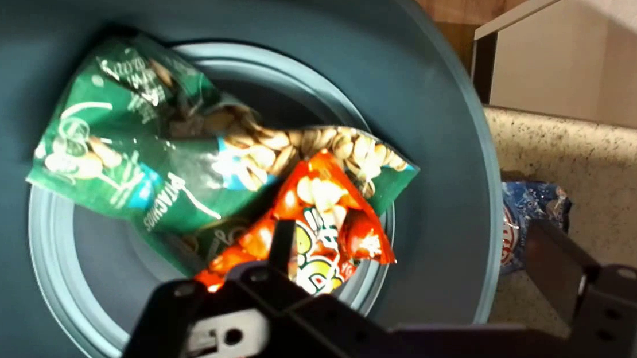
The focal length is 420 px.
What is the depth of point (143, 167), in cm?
22.1
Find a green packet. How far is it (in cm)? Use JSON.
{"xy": [158, 152], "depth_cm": 22.0}
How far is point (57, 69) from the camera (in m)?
0.234
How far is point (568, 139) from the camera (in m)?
0.378
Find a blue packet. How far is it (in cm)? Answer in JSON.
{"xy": [535, 199], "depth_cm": 35.7}
